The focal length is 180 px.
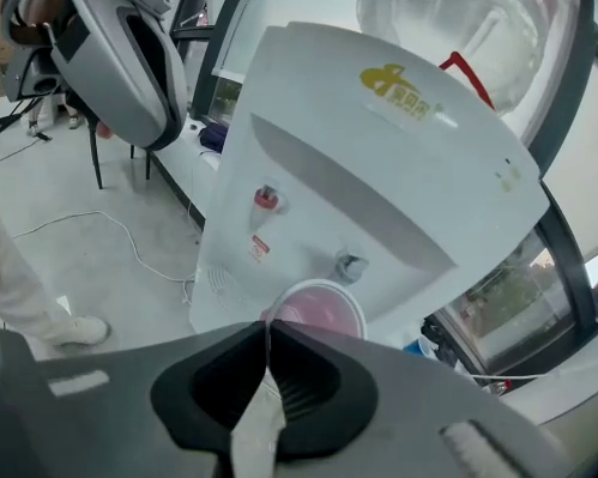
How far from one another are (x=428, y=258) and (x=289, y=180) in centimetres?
16.1

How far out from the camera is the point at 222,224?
264 mm

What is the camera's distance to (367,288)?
0.196 metres

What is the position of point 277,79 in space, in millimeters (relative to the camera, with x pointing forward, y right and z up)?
(131, -14, 145)

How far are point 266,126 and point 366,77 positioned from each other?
107 millimetres

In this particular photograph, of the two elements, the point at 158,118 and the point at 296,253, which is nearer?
the point at 158,118

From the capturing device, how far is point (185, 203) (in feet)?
3.046

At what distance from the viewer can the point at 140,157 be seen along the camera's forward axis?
985 millimetres

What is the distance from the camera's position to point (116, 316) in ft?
1.465

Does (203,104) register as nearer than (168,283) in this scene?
No

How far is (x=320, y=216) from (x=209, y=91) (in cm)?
139.7

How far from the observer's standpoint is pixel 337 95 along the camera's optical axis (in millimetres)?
117

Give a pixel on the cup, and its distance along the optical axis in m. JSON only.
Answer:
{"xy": [319, 310], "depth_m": 0.136}

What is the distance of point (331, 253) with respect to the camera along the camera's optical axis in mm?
214

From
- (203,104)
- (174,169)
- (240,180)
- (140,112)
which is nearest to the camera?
(140,112)

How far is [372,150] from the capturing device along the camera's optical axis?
124mm

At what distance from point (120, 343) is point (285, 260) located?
70.8 cm

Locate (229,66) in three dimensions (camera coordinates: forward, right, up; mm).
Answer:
(827, -402, 1116)
